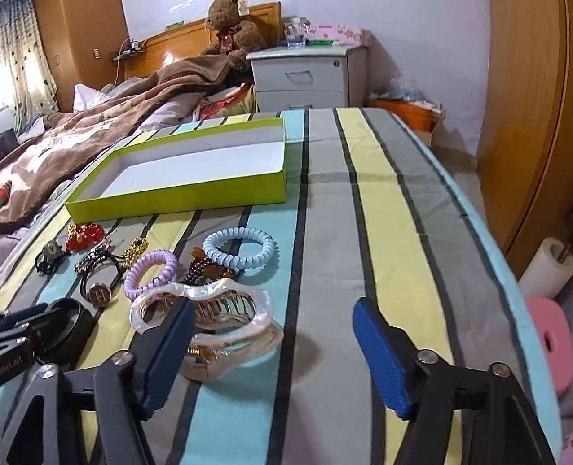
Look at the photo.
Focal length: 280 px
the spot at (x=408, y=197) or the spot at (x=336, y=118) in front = spot at (x=408, y=197)
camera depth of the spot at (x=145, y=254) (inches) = 9.1
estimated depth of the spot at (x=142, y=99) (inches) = 39.1
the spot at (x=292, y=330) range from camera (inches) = 6.5
